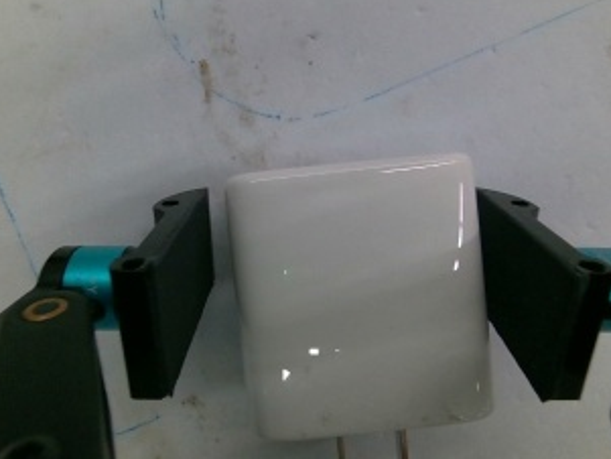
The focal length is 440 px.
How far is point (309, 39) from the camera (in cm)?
10.5
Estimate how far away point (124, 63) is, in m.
0.10
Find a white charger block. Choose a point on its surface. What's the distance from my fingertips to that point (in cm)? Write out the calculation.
Where the fingertips would meet: at (338, 244), depth ≈ 11.4 cm
White charger block: at (356, 232), depth ≈ 8.0 cm
Ahead = object depth - fingertip depth = 8.0 - 11.4 = -3.4 cm
Right of the fingertips ≈ 0.0 cm
Down from the fingertips ≈ -0.4 cm
Straight-line distance = √(ahead² + right² + down²) = √((-3.4)² + 0.0² + (-0.4)²) = 3.4 cm
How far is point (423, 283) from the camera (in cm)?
7.9
